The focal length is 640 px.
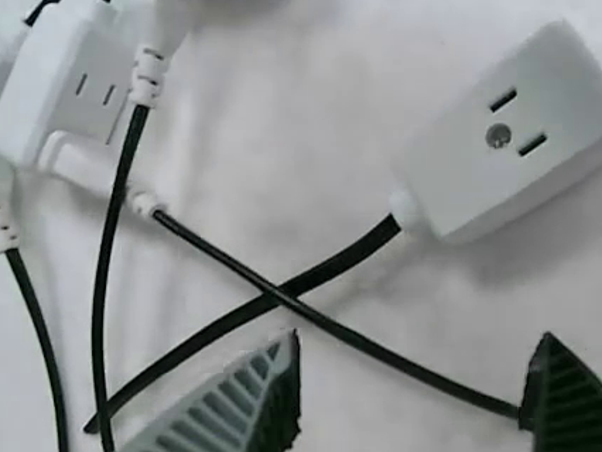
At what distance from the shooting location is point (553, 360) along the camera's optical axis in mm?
118

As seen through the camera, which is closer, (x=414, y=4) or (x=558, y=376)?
(x=558, y=376)

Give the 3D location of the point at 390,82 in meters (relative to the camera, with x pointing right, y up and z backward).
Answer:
(0.022, 0.035, -0.154)

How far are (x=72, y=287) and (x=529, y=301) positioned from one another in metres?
0.13

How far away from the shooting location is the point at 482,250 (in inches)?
5.81

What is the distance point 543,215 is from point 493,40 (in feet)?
0.14

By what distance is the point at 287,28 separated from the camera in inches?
6.39

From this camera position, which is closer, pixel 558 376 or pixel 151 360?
pixel 558 376

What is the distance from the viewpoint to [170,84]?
0.18m

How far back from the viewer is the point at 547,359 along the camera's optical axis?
0.389ft

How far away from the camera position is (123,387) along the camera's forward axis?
0.19 meters

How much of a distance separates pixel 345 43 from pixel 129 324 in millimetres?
98

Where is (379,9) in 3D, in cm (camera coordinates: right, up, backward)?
(1.9, 5.2, -15.4)

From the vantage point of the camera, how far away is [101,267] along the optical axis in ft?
0.60

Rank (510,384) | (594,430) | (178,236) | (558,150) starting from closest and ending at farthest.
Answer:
(594,430)
(558,150)
(510,384)
(178,236)

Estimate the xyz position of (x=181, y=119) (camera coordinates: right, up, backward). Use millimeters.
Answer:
(-32, 29, -176)

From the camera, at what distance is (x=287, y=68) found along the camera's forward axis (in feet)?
0.53

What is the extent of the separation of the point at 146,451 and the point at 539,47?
0.10m

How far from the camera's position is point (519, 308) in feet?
0.47

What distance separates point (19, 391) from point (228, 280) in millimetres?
82

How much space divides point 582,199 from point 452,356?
0.05 m

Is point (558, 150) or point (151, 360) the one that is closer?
point (558, 150)

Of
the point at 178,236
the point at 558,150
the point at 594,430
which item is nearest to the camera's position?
the point at 594,430
